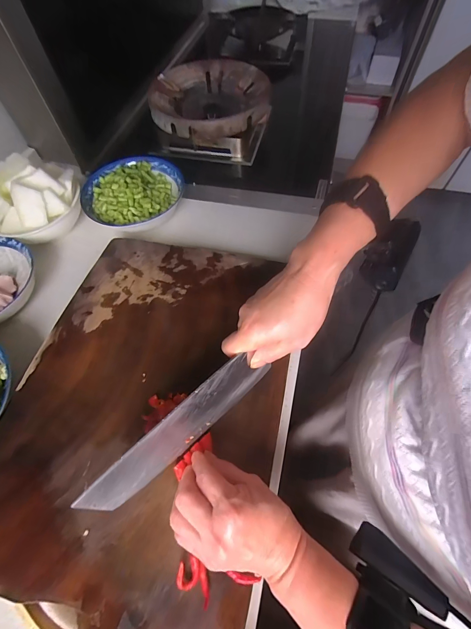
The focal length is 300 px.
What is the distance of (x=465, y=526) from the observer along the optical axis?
0.177m

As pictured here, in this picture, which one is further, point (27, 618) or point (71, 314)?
point (71, 314)

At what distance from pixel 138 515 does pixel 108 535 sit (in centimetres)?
3.1

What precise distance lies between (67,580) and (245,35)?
141.0 centimetres

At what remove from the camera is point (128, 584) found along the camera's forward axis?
26.8 centimetres

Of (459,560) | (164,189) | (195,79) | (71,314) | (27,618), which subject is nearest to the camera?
(459,560)

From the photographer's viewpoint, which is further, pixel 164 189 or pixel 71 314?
pixel 164 189

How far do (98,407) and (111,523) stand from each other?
4.57 inches

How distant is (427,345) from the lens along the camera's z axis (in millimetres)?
226

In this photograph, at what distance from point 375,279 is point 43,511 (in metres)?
0.392

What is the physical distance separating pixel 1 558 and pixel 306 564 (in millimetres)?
281

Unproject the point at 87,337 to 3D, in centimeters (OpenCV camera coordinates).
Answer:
(-19.3, 3.0, 39.1)

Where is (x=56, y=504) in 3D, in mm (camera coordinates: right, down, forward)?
(-179, 190, 299)

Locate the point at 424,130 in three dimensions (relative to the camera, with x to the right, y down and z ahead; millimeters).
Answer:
(164, -160, 259)

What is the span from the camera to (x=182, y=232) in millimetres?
551

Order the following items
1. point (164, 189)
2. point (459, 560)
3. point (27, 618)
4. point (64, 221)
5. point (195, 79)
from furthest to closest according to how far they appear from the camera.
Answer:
point (195, 79) → point (164, 189) → point (64, 221) → point (27, 618) → point (459, 560)

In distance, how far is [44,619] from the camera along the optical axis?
0.906 ft

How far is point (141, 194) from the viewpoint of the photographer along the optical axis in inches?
20.04

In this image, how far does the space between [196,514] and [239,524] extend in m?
0.037

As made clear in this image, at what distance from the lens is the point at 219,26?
3.234 feet

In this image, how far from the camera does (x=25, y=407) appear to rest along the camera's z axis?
350mm

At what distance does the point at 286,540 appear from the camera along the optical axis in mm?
244

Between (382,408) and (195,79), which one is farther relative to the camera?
(195,79)
